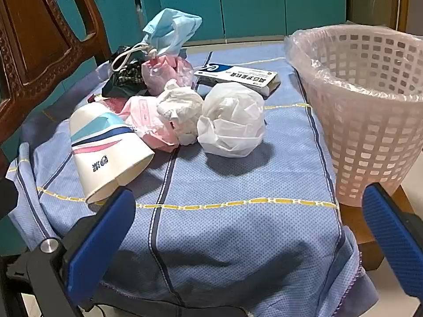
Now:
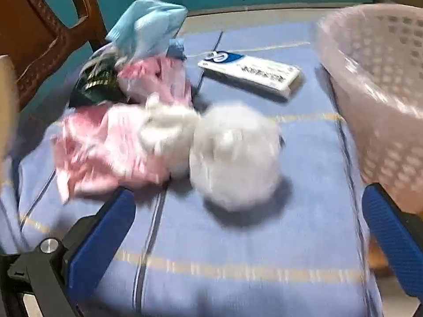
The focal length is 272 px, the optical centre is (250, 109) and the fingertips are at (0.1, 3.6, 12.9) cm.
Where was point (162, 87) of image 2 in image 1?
[177, 77]
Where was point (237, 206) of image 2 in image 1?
[235, 151]
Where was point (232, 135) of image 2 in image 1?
[232, 100]
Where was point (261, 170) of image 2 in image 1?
[252, 126]
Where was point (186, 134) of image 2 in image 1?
[195, 109]
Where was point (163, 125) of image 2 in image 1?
[179, 100]
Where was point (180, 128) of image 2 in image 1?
[191, 104]
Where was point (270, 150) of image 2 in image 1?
[259, 111]
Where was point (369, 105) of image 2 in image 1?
[329, 91]
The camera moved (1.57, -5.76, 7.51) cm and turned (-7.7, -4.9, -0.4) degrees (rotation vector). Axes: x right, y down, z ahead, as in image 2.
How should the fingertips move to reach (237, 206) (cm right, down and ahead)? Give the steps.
Match in image 1: (235, 151)
Lens distortion: small
With the camera's turn undone = (235, 151) rotated by (7.7, 4.9, 0.4) degrees = (258, 114)
Parallax in y = 114 - 206 = -92 px
Pixels from centre = 114 - 109 = 5 px
Depth = (focal length * move down - pixels from centre * move ahead) / parallax = (272 * (-5.76) - 5 * 7.51) / (-92) = (-1566.72 - 37.55) / (-92) = -1604.27 / (-92) = 17.4 cm
Right of the camera: about -0.8 cm
Down from the camera: about 6.5 cm
Offset = (right, down, depth) - fingertips = (-0.8, 6.5, 17.4) - (0.1, 3.6, 12.9) = (-0.9, 2.9, 4.5) cm
Would closing now pinch that exact spot? no
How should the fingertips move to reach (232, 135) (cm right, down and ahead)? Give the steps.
Match in image 1: (232, 100)
Lens distortion: small
With the camera's turn undone = (232, 100) rotated by (7.7, 4.9, 0.4) degrees = (255, 63)
Parallax in y = 63 - 135 = -72 px
Pixels from centre = 63 - 109 = -46 px
Depth = (focal length * move down - pixels from centre * move ahead) / parallax = (272 * (-5.76) - (-46) * 7.51) / (-72) = (-1566.72 - (-345.46)) / (-72) = -1221.26 / (-72) = 17.0 cm
Right of the camera = (x - centre x) * depth / focal length = (232 - 250) * 17.0 / 272 = -1.1 cm
Down from the camera = (y - centre y) * depth / focal length = (135 - 109) * 17.0 / 272 = 1.6 cm
Offset = (right, down, depth) - fingertips = (-1.1, 1.6, 17.0) - (0.1, 3.6, 12.9) = (-1.2, -2.0, 4.1) cm
Would closing now pinch that exact spot? no
